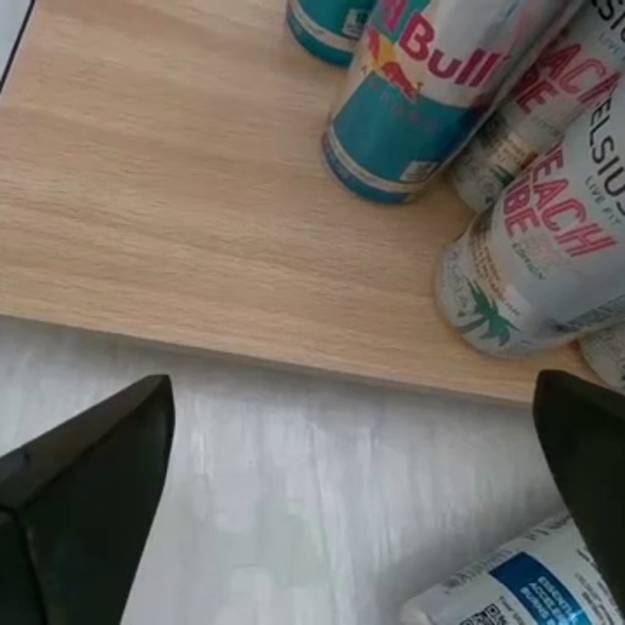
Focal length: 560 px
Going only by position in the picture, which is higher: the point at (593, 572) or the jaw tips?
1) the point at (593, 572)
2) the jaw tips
2)
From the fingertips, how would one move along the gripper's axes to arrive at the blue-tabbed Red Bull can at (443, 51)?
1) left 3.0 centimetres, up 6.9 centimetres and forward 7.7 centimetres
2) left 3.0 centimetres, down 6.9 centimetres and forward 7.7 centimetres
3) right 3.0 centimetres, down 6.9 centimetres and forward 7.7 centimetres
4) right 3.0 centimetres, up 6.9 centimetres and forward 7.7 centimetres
4)
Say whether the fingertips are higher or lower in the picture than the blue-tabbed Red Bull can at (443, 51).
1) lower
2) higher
1)
